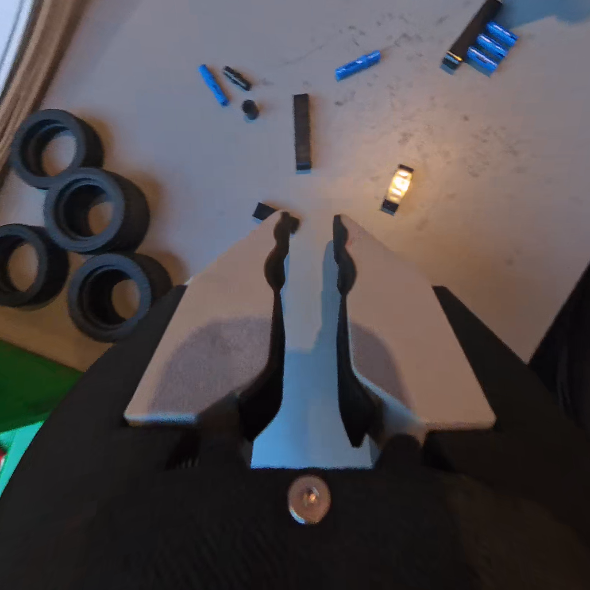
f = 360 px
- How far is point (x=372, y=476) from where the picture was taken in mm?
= 56
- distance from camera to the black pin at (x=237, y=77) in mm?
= 175
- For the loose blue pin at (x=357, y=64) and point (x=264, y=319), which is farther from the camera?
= loose blue pin at (x=357, y=64)
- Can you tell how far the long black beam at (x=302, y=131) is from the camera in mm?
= 171
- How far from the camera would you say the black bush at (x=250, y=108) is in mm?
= 172
